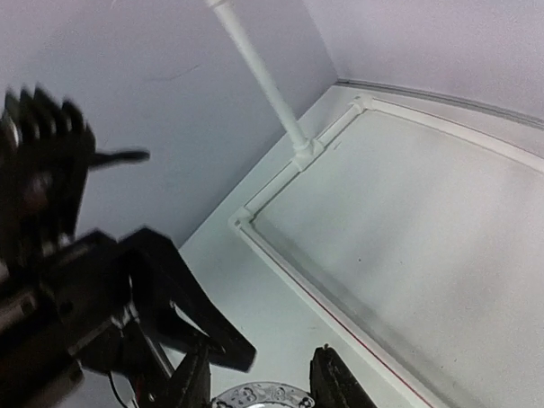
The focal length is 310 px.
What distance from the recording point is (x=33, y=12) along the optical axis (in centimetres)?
33.6

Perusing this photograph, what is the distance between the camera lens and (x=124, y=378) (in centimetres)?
49.0

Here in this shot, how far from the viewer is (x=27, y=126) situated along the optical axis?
0.060 m

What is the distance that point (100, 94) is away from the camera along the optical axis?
0.479 metres

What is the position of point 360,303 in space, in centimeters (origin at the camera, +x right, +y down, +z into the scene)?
(12.2, 13.6, 40.1)

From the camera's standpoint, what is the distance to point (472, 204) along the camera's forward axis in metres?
0.399

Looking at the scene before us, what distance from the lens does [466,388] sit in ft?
0.867

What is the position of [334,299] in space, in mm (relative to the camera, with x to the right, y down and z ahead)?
(91, 137, 424)

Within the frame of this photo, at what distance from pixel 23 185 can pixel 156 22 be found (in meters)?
0.567

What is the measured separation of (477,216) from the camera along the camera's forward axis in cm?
38.5

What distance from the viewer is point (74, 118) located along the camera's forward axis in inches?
2.74

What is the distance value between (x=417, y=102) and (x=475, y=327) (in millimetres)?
464

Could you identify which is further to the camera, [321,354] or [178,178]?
[178,178]

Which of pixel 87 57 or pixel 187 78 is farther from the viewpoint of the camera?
pixel 187 78

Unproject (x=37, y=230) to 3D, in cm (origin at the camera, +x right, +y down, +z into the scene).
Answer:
(-7.7, 0.9, 8.2)

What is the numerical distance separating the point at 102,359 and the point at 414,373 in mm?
436

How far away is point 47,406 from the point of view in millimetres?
85

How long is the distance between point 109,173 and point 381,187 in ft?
1.641

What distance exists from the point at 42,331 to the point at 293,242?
1.486 ft

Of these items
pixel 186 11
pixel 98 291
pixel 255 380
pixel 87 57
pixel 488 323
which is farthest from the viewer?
pixel 186 11

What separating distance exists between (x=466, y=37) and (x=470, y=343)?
1.653 feet

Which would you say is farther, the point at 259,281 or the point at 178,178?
the point at 178,178

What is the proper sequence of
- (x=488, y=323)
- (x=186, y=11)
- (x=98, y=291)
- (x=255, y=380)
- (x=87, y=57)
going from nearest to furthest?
(x=98, y=291), (x=488, y=323), (x=255, y=380), (x=87, y=57), (x=186, y=11)
